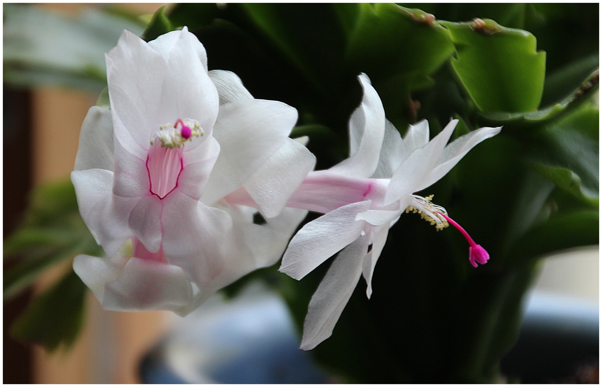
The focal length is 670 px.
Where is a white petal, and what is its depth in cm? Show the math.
Position in the image: (135, 86)
Opposite edges: (128, 31), (142, 147)
Size in pixels = √((142 − 128)² + (147 − 31)²) = 117 px
Real size ≈ 2.3 cm
Distance = focal length × real size / size in pixels = 670 × 2.3 / 117 = 13.2 cm
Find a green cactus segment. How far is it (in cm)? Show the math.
Position in the image: (498, 66)
Opposite edges: (442, 22), (539, 105)
Size in pixels = √((539 − 442)² + (105 − 22)²) = 128 px
Real size ≈ 3.6 cm
Distance = focal length × real size / size in pixels = 670 × 3.6 / 128 = 18.8 cm
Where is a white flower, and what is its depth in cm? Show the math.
Position in the image: (180, 176)
Opposite edges: (170, 309), (192, 34)
Size in pixels = √((192 − 170)² + (309 − 34)²) = 276 px
Real size ≈ 5.7 cm
Distance = focal length × real size / size in pixels = 670 × 5.7 / 276 = 13.8 cm
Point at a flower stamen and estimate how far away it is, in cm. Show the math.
Position in the image: (445, 222)
Opposite edges: (412, 195), (488, 260)
Size in pixels = √((488 − 412)² + (260 − 195)²) = 100 px
Real size ≈ 2.4 cm
Distance = focal length × real size / size in pixels = 670 × 2.4 / 100 = 16.1 cm
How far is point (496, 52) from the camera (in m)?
0.187
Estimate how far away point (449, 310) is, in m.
0.260
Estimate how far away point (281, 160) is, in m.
0.143
